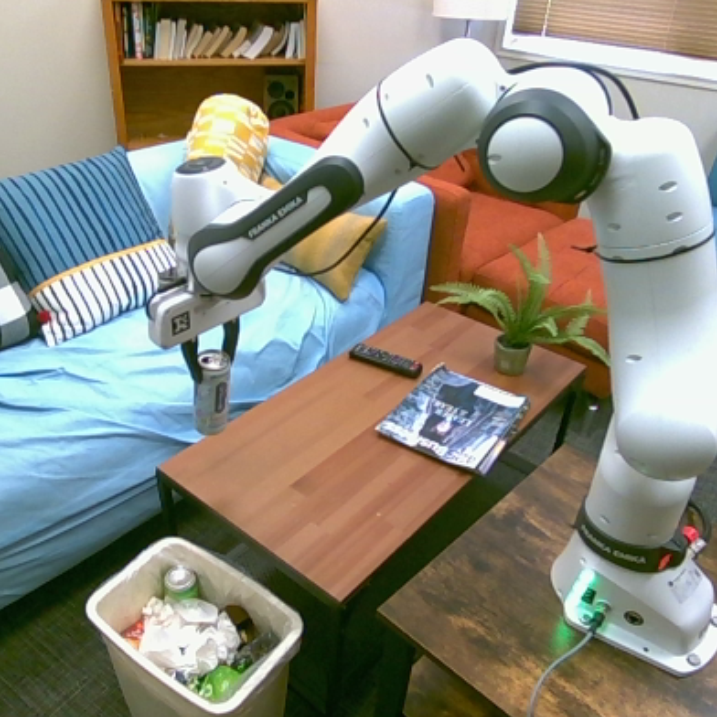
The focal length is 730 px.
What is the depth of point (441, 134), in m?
0.752
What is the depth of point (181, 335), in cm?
105.7
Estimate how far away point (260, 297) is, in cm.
113.5
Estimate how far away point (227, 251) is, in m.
0.867
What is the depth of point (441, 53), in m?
0.730
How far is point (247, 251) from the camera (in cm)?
86.2
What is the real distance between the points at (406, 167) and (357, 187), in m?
0.060
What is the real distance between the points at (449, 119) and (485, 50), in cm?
7.3
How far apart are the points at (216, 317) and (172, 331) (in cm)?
7.9
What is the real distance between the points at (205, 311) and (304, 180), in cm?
32.2
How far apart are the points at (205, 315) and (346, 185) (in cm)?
35.5
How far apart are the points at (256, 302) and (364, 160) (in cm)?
38.9
